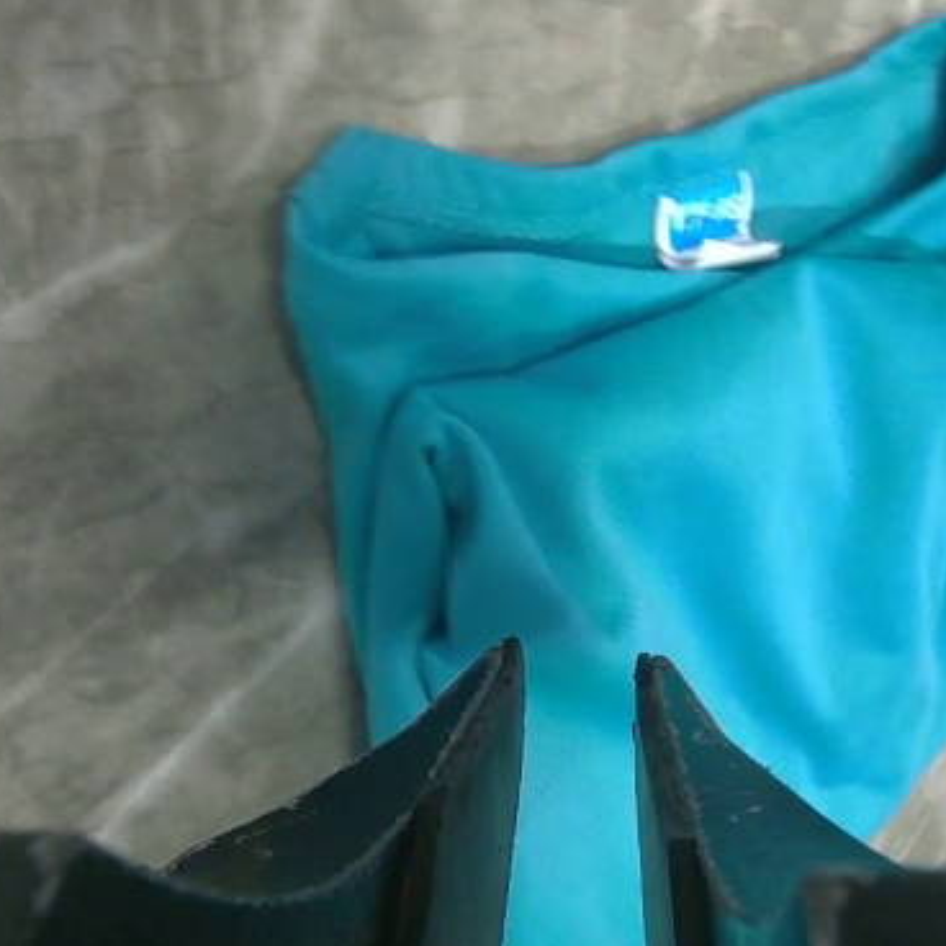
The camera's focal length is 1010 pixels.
how much further forward from the gripper tips to the fabric seen at (607, 456)
[millimetres] Roughly is fine. Spell it out. -> Forty-one millimetres
Where is the fabric seen at (607, 456) left-right relative to the gripper fingers, and how far, in millimetres? Roughly is fine. Spell it out. -> Four millimetres right
